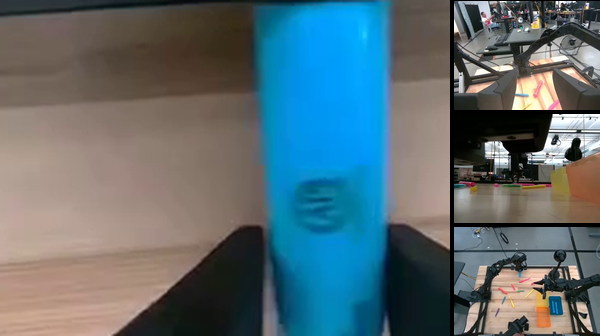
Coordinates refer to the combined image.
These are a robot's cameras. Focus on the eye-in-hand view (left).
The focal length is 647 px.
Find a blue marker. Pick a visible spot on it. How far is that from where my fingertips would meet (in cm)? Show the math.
Where the fingertips would meet: pixel (327, 259), depth ≈ 11.0 cm
Blue marker: pixel (321, 100), depth ≈ 8.3 cm
Forward = object depth − fingertip depth = 8.3 − 11.0 = -2.7 cm
Right of the fingertips ≈ -0.3 cm
Down from the fingertips ≈ -2.5 cm
Straight-line distance = √(forward² + right² + down²) = √((-2.7)² + (-0.3)² + (-2.5)²) = 3.7 cm
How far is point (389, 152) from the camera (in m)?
0.103
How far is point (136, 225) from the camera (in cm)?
10.4
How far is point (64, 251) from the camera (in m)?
0.104
